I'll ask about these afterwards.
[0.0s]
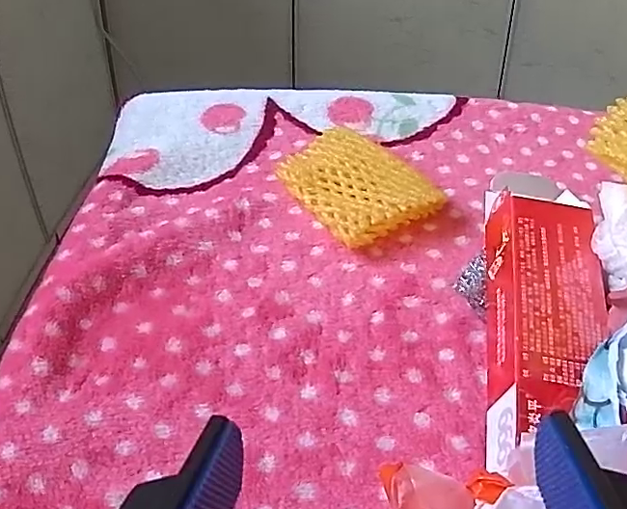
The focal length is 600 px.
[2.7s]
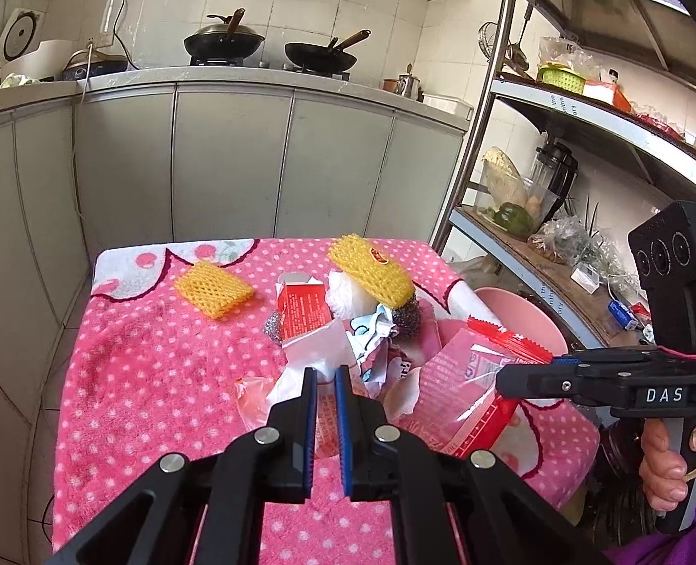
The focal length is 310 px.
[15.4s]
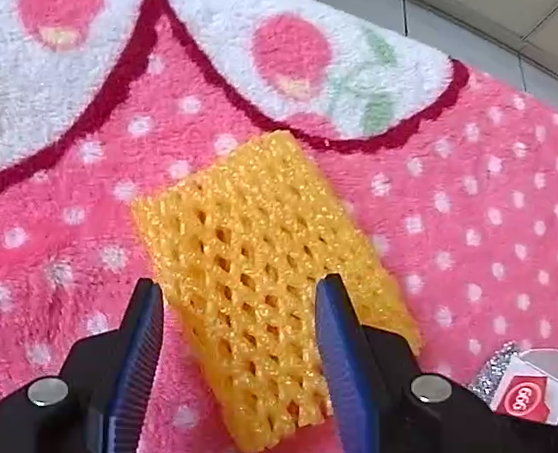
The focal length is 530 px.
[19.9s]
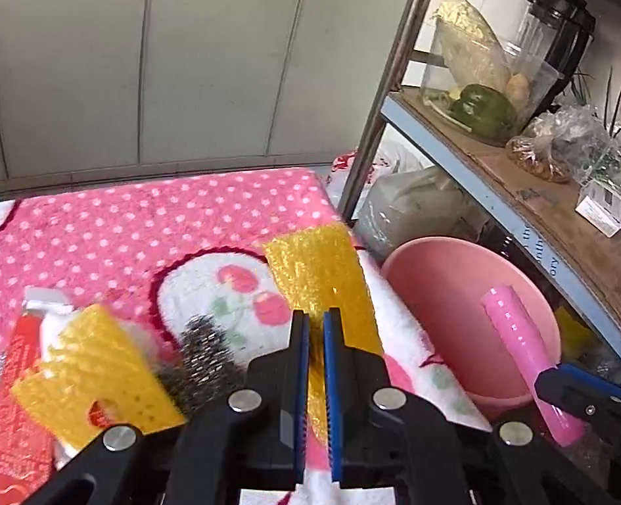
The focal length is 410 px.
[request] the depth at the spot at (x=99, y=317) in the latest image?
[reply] 159 mm
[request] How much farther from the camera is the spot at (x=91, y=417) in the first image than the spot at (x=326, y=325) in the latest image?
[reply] 97 mm
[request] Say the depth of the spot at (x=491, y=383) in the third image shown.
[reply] 165 mm
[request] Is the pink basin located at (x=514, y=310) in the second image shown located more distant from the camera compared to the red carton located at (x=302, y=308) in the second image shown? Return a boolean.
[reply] true
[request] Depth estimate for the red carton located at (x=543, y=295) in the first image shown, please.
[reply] 222 mm
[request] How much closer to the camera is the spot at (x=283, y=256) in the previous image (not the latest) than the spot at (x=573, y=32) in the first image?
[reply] 832 mm
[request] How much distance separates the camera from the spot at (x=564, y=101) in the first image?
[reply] 1072 mm
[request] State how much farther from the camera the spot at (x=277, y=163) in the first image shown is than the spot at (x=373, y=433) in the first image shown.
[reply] 133 mm
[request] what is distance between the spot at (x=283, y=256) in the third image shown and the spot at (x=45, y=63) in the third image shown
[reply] 92 mm
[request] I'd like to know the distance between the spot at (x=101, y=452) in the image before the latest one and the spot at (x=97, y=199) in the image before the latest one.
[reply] 87 mm
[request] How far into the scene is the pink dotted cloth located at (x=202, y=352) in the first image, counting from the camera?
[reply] 243 mm
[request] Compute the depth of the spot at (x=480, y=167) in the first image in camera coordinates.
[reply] 344 mm
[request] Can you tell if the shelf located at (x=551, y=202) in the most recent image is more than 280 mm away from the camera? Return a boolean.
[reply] true
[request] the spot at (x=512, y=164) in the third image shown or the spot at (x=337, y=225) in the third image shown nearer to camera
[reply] the spot at (x=337, y=225) in the third image shown
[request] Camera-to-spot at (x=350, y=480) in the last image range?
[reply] 69 mm
